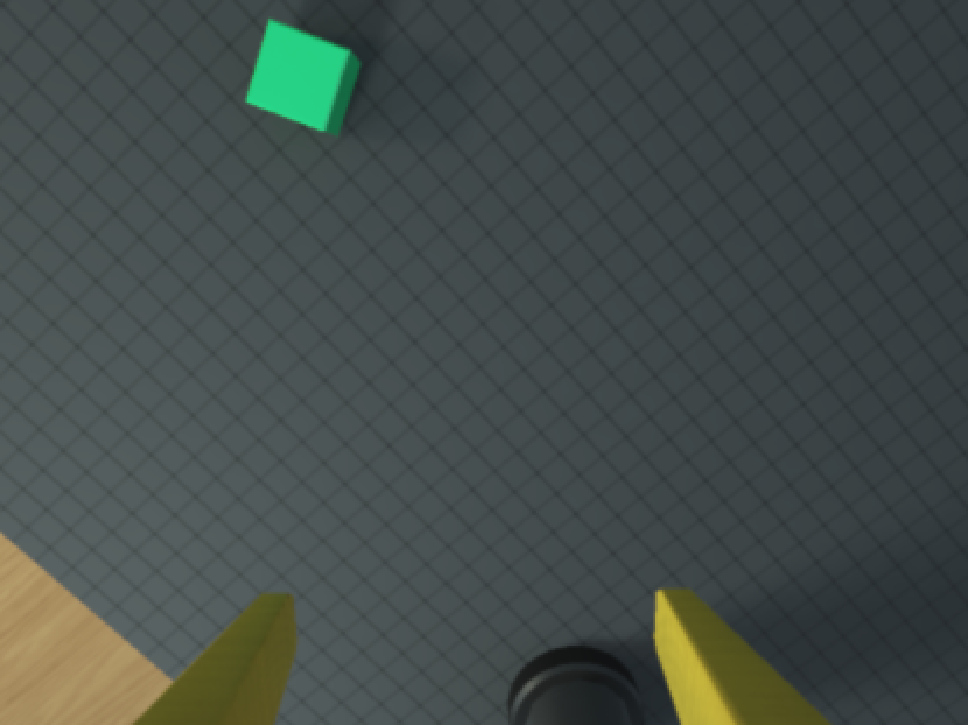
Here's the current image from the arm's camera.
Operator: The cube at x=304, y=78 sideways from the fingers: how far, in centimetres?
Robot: The off-center distance of the cube at x=304, y=78 from the gripper centerline is 8.3 cm left.
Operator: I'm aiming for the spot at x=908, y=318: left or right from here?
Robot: To bring the tool in line with the spot at x=908, y=318, nudge it right.
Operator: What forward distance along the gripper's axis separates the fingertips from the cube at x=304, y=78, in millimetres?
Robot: Looking down the gripper's axis, the fingertips are behind the cube at x=304, y=78 by 268 mm.
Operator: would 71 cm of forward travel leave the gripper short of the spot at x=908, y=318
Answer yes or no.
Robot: no
